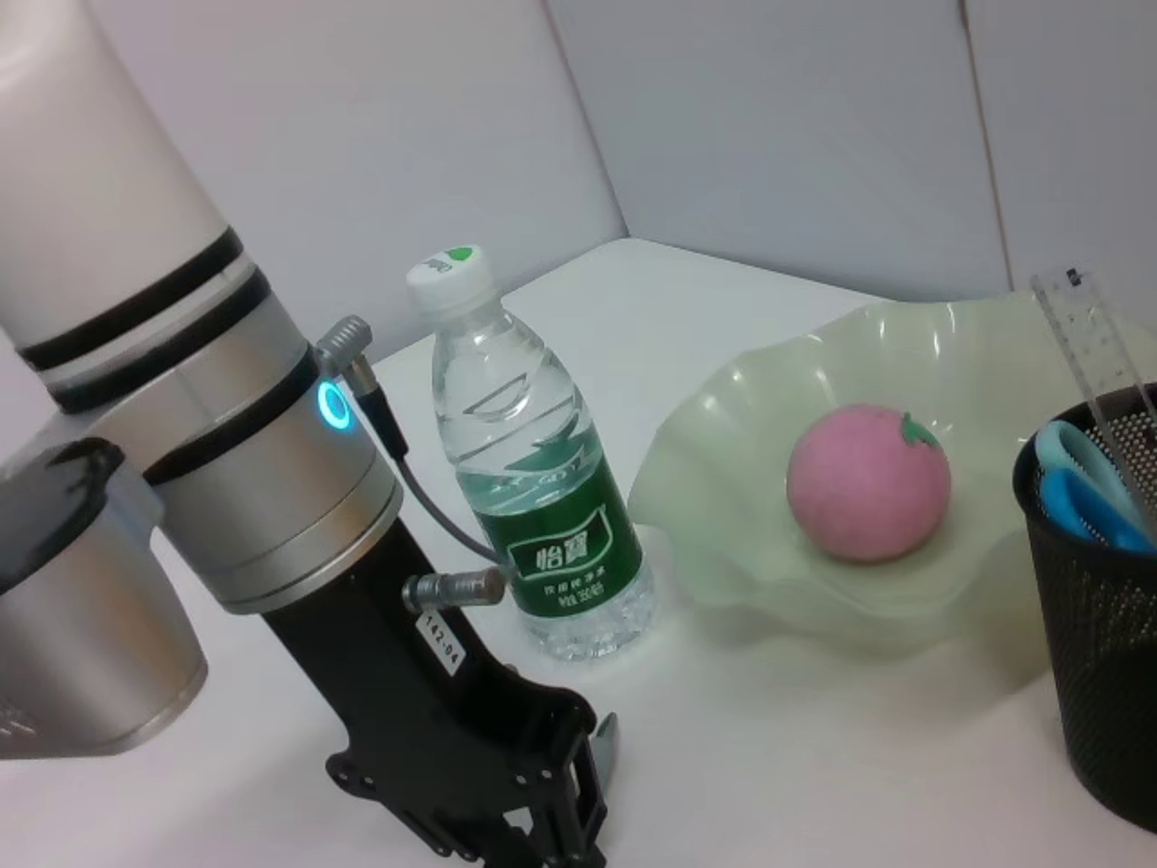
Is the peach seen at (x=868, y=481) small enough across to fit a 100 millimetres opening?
yep

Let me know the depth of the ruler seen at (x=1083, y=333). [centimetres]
About 31.0 centimetres from the camera.

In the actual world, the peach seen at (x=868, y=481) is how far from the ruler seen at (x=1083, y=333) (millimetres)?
About 127 millimetres.

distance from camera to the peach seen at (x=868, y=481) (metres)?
0.424 metres, roughly.

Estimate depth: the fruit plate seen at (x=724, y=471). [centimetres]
That's 49.3 centimetres.

